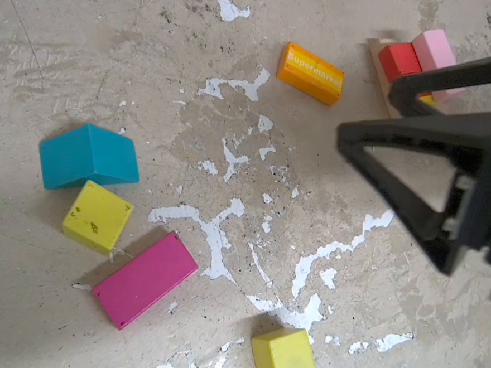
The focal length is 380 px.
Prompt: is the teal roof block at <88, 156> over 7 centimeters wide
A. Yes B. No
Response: B. No

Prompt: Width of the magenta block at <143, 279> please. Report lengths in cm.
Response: 2.9 centimeters

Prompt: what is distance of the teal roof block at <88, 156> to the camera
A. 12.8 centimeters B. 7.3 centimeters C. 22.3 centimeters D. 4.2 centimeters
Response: C. 22.3 centimeters

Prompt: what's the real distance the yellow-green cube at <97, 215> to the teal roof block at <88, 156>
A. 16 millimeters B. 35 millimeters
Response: B. 35 millimeters

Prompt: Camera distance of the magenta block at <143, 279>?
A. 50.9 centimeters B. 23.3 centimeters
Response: B. 23.3 centimeters

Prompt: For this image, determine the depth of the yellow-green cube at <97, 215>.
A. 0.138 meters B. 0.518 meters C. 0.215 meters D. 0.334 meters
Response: C. 0.215 meters

